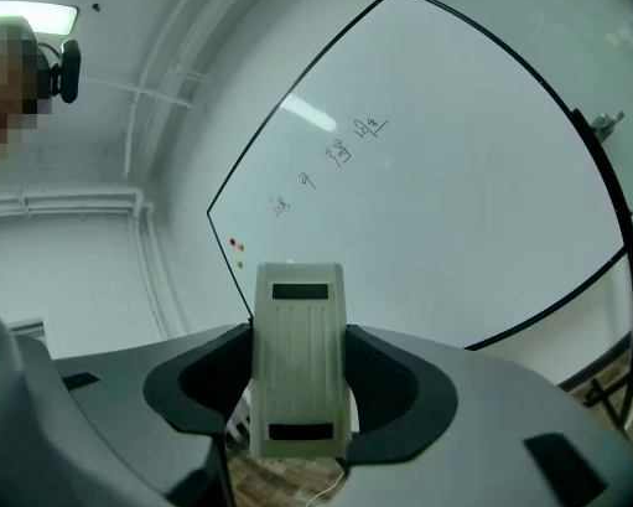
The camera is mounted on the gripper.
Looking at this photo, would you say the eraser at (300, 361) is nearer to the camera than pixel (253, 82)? yes
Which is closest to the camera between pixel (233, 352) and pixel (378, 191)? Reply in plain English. I'd say pixel (233, 352).
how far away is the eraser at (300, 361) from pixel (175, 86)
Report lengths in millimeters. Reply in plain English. Estimated: 2372 millimetres.
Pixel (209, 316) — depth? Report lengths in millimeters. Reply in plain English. About 1646 millimetres.
